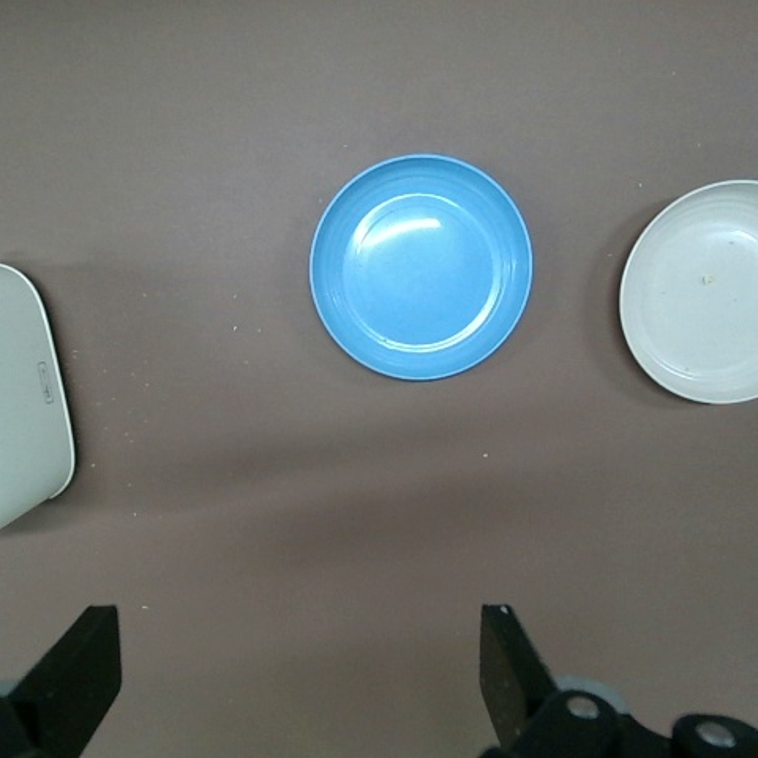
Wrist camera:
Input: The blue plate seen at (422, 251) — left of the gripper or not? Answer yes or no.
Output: No.
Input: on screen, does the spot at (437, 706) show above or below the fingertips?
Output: Below.
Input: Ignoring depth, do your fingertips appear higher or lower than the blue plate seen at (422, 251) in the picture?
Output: Lower.
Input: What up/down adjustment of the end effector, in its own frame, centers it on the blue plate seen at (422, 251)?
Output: Up: 150 millimeters.
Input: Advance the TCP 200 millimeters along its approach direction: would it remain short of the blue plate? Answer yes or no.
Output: Yes.
